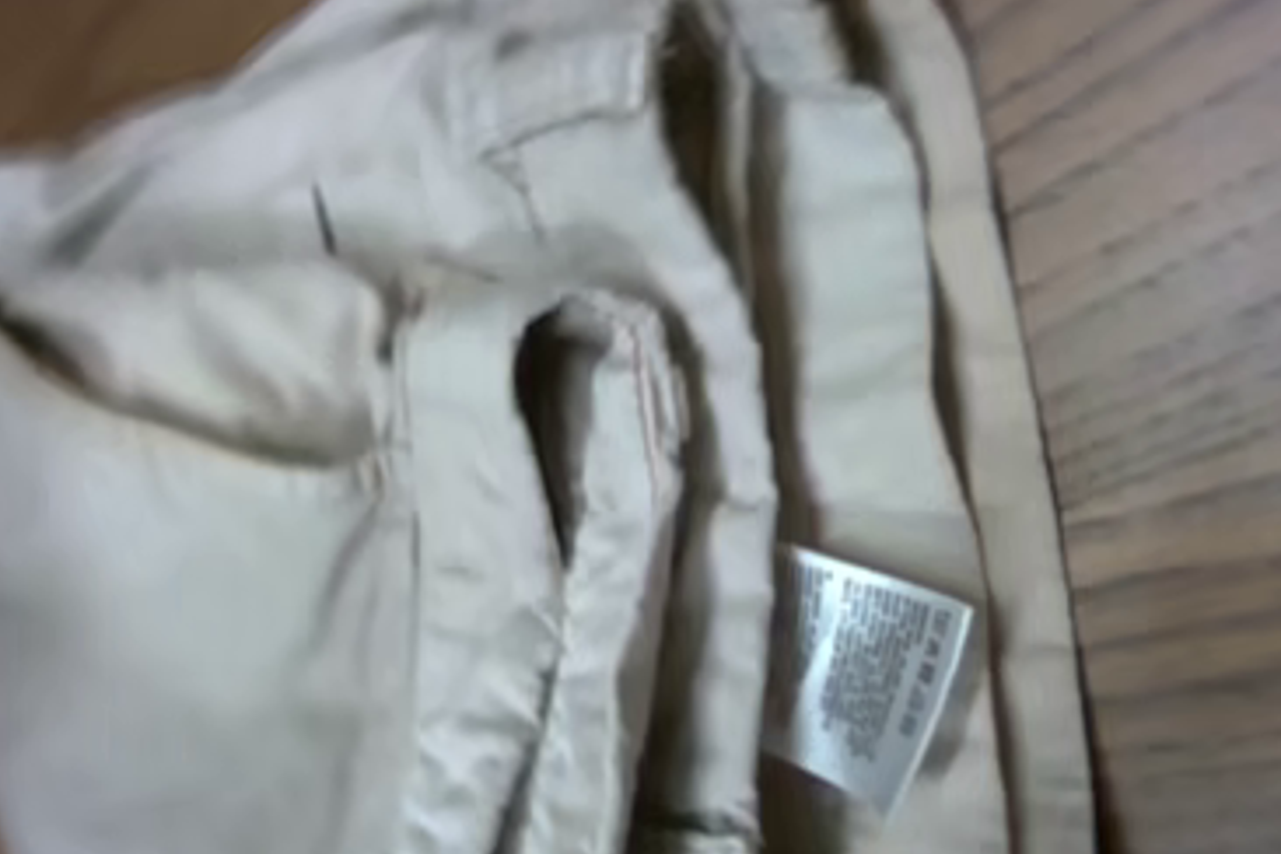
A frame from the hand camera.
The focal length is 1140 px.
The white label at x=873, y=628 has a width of 2.9 cm.
